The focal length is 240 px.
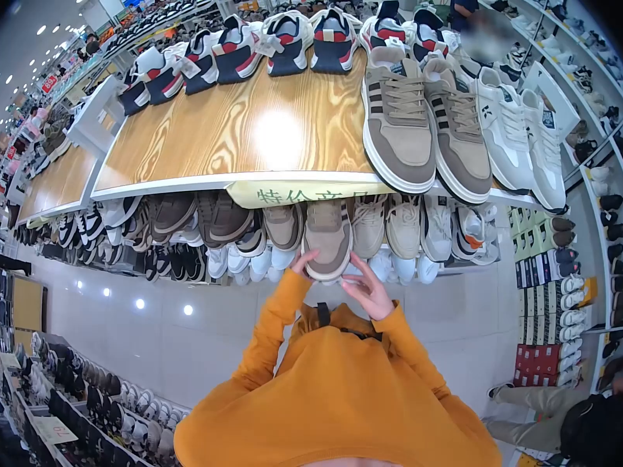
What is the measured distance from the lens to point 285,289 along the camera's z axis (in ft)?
1.46

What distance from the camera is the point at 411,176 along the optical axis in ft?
0.98

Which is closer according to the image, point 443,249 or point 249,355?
point 249,355

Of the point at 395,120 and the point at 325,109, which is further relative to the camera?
the point at 325,109

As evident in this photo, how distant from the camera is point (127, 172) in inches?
16.35

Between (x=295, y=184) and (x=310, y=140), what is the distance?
8.4cm

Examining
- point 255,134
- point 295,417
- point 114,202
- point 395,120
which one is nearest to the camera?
point 295,417

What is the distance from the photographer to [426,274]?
942 mm

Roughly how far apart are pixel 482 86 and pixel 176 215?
79.8 centimetres

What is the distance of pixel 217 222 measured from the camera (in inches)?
21.11

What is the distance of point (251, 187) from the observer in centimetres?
38.2

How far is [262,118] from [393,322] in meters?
0.46

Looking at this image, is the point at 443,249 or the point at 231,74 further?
the point at 443,249

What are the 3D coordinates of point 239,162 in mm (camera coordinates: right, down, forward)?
(-120, -122, 382)

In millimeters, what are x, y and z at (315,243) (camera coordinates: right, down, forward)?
(8, 19, 459)

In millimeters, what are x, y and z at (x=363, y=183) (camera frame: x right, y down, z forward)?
(80, -76, 356)

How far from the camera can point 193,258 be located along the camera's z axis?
1.07 metres

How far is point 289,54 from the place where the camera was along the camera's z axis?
0.39 meters

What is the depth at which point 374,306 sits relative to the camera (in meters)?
0.41

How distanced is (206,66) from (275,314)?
584 millimetres

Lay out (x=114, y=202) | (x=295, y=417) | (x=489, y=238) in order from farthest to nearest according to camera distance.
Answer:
(x=489, y=238), (x=114, y=202), (x=295, y=417)

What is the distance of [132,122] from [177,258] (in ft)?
2.45

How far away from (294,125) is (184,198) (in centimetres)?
42.0
